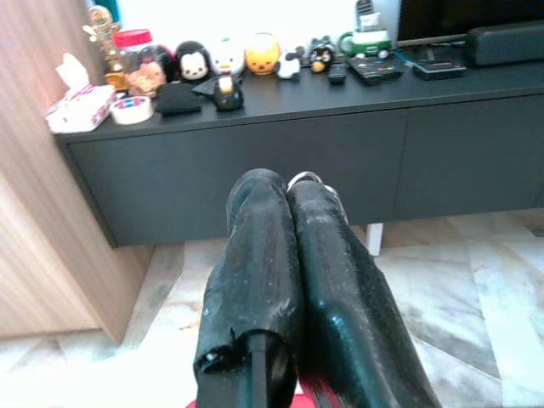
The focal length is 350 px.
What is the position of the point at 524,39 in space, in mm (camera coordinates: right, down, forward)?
(641, -379, 832)

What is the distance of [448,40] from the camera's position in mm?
922

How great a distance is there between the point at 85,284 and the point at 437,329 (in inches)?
36.02

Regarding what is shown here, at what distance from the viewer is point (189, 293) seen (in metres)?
1.101

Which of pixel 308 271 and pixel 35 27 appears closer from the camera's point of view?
pixel 308 271

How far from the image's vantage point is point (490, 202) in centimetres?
90.2

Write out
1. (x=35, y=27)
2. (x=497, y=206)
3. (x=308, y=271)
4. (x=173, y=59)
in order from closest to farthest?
1. (x=308, y=271)
2. (x=35, y=27)
3. (x=497, y=206)
4. (x=173, y=59)

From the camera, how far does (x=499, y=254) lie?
1.059m

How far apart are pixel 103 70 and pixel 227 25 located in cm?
40.3

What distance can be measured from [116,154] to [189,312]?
52.5 centimetres

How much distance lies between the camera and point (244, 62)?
3.339 ft

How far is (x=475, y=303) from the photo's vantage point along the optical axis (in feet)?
3.081

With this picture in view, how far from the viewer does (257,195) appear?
7.6 cm

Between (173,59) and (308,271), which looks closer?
(308,271)

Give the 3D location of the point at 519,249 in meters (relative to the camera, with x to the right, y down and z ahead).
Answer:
(0.812, 0.178, 1.063)

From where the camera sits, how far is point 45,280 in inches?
31.74

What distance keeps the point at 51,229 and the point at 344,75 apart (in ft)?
2.558
